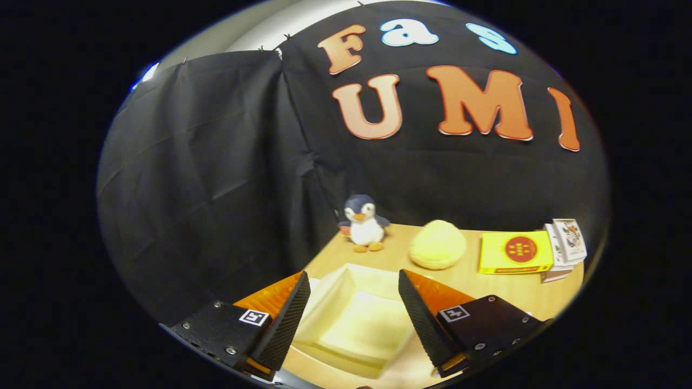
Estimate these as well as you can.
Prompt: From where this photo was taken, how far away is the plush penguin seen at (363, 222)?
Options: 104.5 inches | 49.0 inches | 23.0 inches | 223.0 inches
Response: 23.0 inches

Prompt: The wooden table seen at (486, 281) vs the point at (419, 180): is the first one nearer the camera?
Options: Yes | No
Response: Yes

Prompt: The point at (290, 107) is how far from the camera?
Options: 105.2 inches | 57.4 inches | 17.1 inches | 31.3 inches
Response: 31.3 inches

